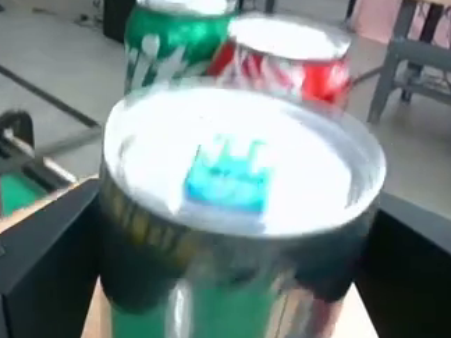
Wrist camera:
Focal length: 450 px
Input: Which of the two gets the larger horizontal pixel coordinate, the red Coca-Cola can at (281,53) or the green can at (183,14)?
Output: The red Coca-Cola can.
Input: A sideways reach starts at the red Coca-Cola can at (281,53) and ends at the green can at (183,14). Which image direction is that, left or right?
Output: Left.
